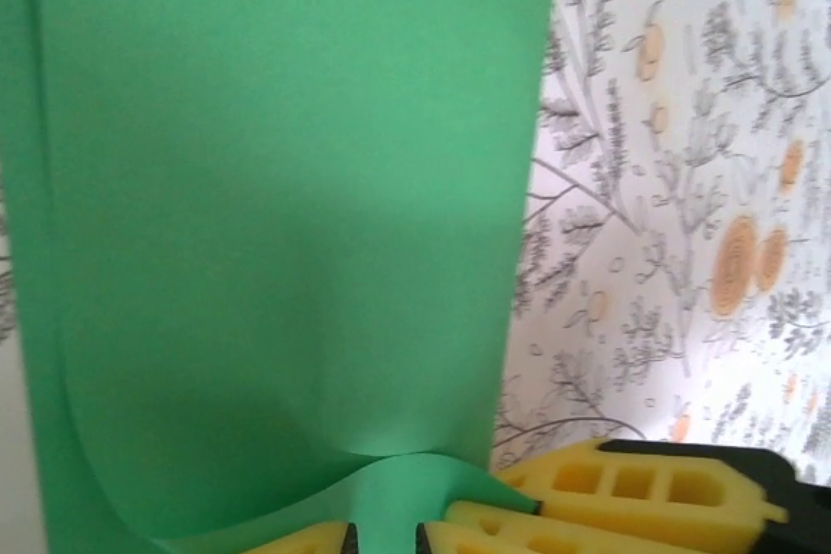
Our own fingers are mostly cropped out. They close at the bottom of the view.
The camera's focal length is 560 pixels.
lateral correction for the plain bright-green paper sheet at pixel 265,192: Left.
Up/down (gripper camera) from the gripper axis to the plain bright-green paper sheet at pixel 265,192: Up.
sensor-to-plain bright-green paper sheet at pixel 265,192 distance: 8.8 cm.
